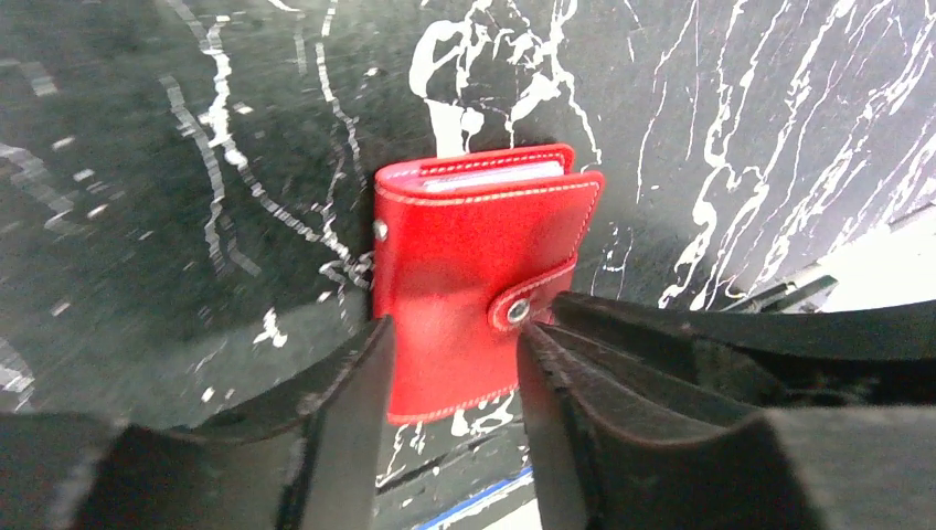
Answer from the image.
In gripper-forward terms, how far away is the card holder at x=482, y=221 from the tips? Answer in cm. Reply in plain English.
About 2.4 centimeters.
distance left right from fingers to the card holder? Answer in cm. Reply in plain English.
For the card holder: 1.0 centimeters right.
